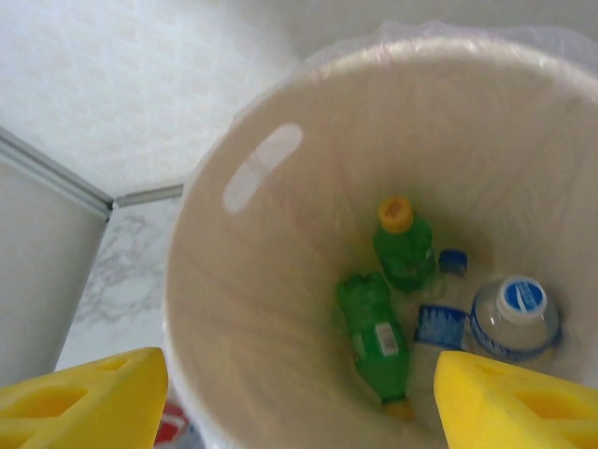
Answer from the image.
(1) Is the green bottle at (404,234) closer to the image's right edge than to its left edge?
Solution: yes
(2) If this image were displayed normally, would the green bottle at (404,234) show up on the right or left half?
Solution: right
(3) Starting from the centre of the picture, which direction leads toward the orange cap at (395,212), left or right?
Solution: right
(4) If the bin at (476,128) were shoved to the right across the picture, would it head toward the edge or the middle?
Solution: the edge
